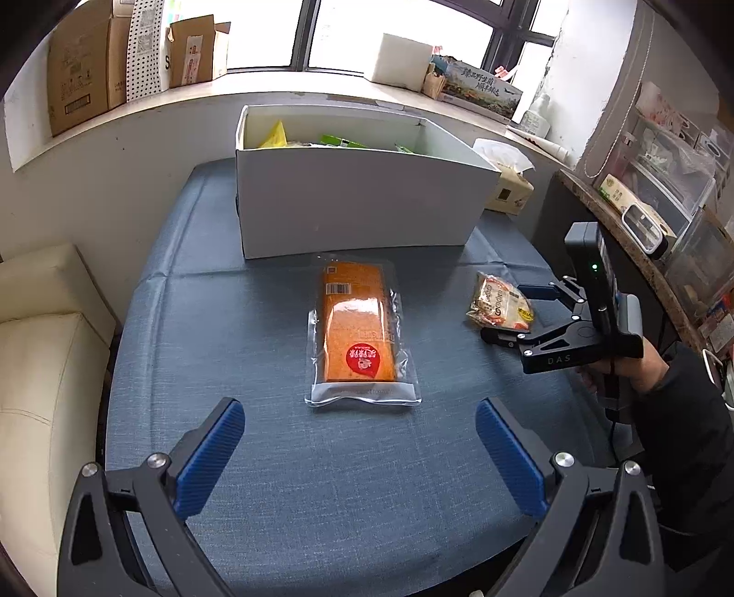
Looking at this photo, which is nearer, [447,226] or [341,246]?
[341,246]

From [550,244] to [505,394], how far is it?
2.728ft

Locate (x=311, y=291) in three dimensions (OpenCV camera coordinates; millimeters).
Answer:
(-47, -25, 261)

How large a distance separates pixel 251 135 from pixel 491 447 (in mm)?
438

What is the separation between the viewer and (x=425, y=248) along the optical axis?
33.7 centimetres

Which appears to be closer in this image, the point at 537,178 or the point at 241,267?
the point at 241,267

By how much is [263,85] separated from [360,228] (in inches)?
16.60

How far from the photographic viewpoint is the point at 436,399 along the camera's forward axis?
219 millimetres

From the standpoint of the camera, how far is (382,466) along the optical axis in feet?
0.59

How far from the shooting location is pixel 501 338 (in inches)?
10.01

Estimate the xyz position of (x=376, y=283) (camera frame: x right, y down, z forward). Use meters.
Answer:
(0.014, -0.033, 0.265)

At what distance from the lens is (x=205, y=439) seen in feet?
0.25

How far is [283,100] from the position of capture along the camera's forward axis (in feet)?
1.16

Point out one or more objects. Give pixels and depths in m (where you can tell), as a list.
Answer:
- cracker bag (500, 306): 0.278 m
- cream sofa (41, 349)
- white box (358, 211): 0.266 m
- orange cake packet (358, 331): 0.226 m

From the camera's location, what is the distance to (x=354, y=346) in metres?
0.22

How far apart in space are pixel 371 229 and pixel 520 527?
323 millimetres

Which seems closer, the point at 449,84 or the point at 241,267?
the point at 241,267

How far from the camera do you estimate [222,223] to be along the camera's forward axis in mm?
296
